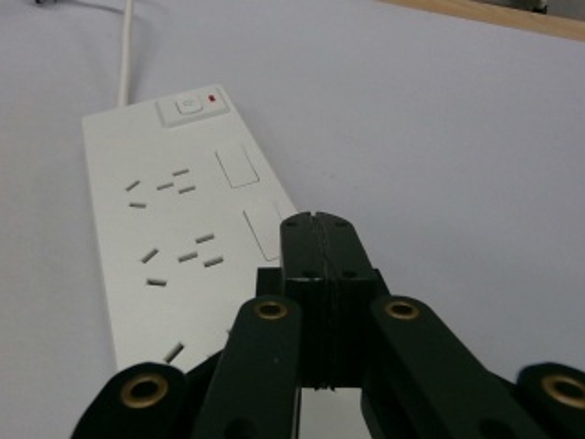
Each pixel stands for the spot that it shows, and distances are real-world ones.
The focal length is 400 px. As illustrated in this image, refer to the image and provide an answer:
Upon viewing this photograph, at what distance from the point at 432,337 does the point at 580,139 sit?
0.24 metres

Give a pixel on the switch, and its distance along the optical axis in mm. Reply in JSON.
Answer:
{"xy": [187, 107], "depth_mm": 222}

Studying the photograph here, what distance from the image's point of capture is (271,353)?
0.06 m

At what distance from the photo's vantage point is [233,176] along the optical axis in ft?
0.62

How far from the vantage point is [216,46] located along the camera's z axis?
0.32 m

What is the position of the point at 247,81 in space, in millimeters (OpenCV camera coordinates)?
(-33, -100, 287)

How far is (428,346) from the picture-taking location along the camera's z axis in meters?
0.06

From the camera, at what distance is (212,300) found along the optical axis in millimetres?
147

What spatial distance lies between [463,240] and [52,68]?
0.32 m

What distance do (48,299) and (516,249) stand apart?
218 millimetres

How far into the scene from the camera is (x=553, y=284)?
0.18 metres

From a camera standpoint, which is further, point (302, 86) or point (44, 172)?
point (302, 86)

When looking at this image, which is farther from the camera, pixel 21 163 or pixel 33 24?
pixel 33 24

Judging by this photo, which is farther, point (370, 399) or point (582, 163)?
point (582, 163)

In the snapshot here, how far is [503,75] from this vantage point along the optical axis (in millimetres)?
290

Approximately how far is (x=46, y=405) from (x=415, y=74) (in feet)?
0.96

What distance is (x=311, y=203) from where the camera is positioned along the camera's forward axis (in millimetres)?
211

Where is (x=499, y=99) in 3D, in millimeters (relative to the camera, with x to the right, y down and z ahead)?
(139, -81, 271)
